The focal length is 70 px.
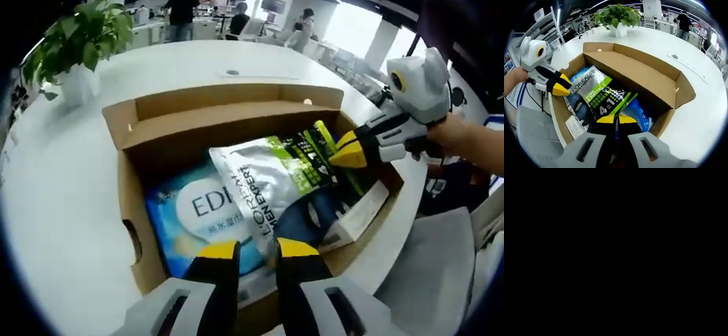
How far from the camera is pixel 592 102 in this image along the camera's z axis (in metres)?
0.14

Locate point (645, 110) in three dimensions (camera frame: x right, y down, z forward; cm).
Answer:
(5.4, 5.1, 12.3)

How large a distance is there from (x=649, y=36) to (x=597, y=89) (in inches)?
23.26

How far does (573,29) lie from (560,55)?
5.71 m

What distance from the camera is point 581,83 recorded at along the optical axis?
177mm

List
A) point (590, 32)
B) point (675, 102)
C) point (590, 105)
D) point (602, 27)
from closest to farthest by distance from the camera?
point (675, 102), point (590, 105), point (590, 32), point (602, 27)

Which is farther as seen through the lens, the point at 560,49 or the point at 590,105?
the point at 560,49

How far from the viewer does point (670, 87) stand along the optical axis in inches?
5.14

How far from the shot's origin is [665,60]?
0.27 metres

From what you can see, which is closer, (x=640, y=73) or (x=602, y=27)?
(x=640, y=73)

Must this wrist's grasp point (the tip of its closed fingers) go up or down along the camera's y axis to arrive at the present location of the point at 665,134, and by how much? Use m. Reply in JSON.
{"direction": "down", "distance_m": 0.068}

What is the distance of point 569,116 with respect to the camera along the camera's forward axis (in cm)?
14.7

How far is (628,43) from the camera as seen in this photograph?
0.40 m

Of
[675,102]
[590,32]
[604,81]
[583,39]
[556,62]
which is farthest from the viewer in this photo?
[590,32]

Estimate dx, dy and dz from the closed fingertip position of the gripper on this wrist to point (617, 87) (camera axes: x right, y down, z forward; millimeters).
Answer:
(-8, -47, 19)

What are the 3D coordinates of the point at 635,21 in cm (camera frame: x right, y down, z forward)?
(13.6, -43.6, 37.7)

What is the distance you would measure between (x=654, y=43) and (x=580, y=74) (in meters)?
0.45

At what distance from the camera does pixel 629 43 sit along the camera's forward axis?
405 millimetres

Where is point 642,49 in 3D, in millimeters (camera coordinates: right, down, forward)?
(137, -171, 338)

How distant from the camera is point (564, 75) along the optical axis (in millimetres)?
176

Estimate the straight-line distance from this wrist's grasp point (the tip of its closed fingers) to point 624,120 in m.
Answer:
0.04

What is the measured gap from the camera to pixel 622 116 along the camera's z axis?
97mm

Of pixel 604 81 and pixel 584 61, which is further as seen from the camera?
pixel 584 61

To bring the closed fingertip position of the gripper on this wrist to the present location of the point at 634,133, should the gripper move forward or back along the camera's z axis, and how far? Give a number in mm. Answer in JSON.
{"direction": "back", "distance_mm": 70}

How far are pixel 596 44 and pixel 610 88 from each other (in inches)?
7.96

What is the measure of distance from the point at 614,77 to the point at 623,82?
0.085 ft

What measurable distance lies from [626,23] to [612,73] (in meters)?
0.47
